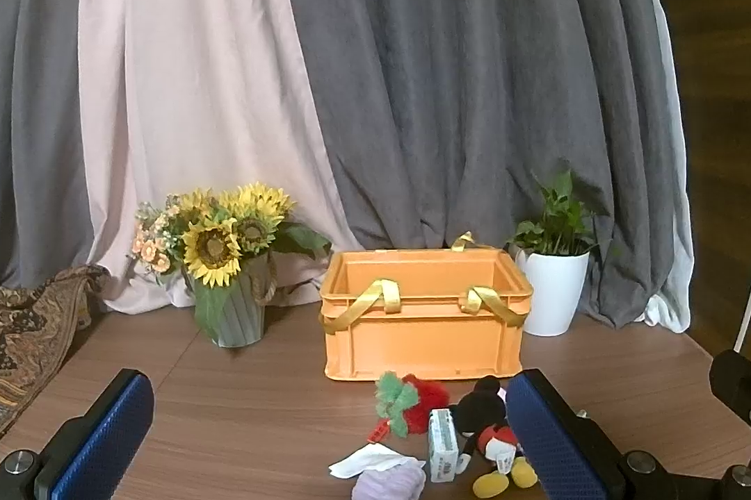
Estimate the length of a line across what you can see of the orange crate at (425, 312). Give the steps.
Real span ≈ 28.0 cm
Opposite edges: (320, 317), (527, 312)
Apparent span = √((527 - 320)² + (317 - 312)²) = 207 px
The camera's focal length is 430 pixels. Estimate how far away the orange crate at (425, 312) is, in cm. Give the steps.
Depth = focal length · real span / apparent span = 430 · 28.0 / 207 = 58.2 cm
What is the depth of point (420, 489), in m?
0.387
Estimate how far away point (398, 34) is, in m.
0.659
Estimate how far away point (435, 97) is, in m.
0.726
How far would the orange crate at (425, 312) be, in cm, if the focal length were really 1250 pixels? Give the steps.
Depth = focal length · real span / apparent span = 1250 · 28.0 / 207 = 169.1 cm
